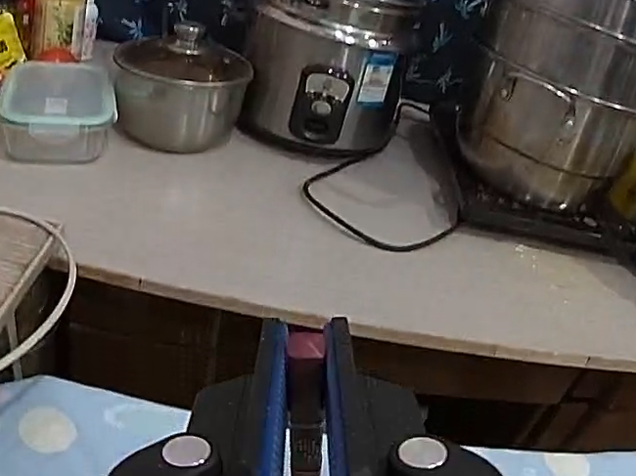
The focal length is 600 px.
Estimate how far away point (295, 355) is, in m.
0.116
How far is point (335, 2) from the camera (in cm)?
74.5
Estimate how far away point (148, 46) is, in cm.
76.7
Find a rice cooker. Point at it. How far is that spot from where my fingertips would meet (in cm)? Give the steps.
Where the fingertips would meet: pixel (304, 333), depth ≈ 13.1 cm
Rice cooker: pixel (333, 26), depth ≈ 75.3 cm
Ahead = object depth - fingertip depth = 75.3 - 13.1 = 62.2 cm
Right of the fingertips ≈ 3.6 cm
Down from the fingertips ≈ -22.7 cm
Distance = √(ahead² + right² + down²) = √(62.2² + 3.6² + (-22.7)²) = 66.3 cm
